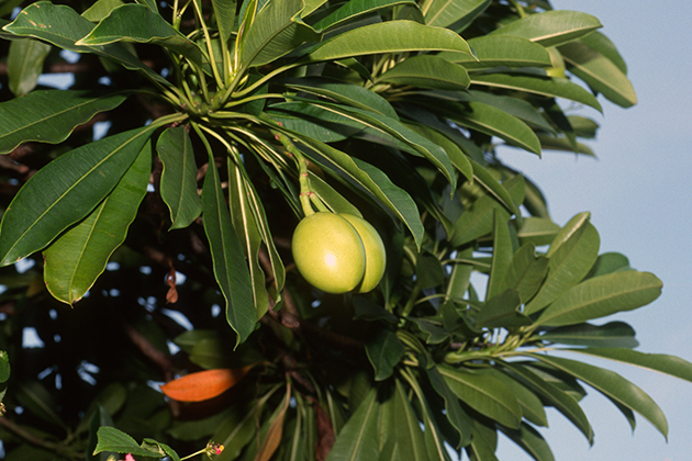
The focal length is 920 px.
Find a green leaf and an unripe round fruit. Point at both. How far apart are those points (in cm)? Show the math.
Green leaf: at (227, 258), depth ≈ 74.4 cm
Unripe round fruit: at (328, 253), depth ≈ 66.8 cm
Gap in the image plane ≈ 8.0 cm
Depth gap = 74.4 - 66.8 = 7.6 cm
Straight-line distance = √(gap in the image plane² + depth gap²) = √(8.0² + 7.6²) = 11.0 cm
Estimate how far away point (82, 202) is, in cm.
68.3
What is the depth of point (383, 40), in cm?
68.3
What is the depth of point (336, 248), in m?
0.67
